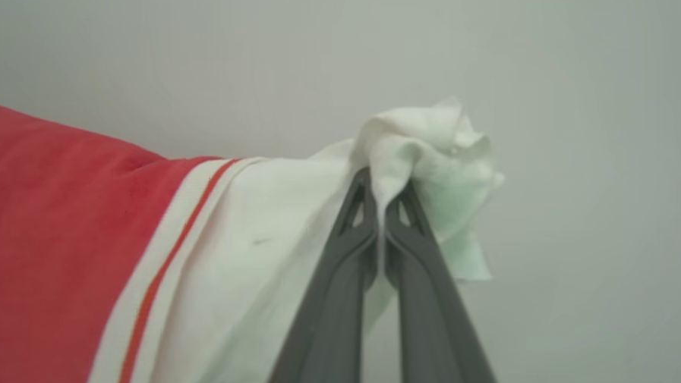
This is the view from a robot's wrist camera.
Is the separation between point 618,292 and the camera under 0.7 metres? yes
Need depth of point 493,350 from the camera. about 0.40 metres
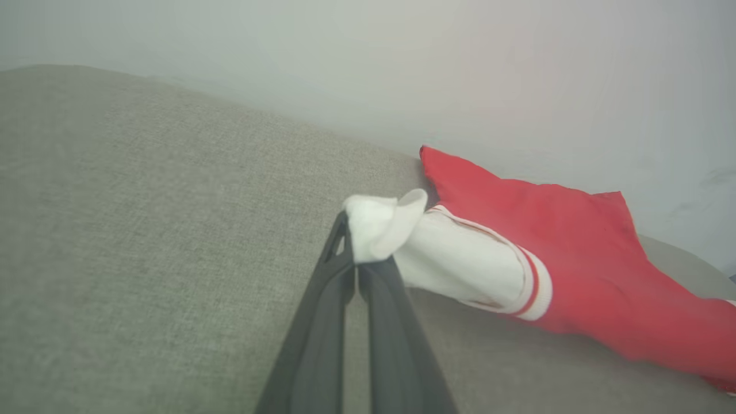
Is the separation between point 521,56 and the camera under 0.8 metres? yes
Need depth of point 474,151 from the camera. about 0.49 metres
